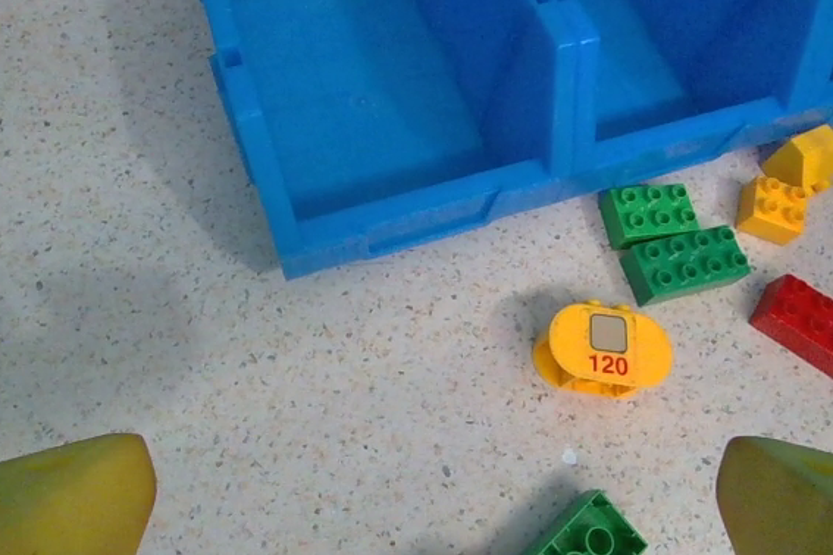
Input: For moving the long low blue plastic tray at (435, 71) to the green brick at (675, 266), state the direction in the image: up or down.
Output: down
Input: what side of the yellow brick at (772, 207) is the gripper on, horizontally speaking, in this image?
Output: left
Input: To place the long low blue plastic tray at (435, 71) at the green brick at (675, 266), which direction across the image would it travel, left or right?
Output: right
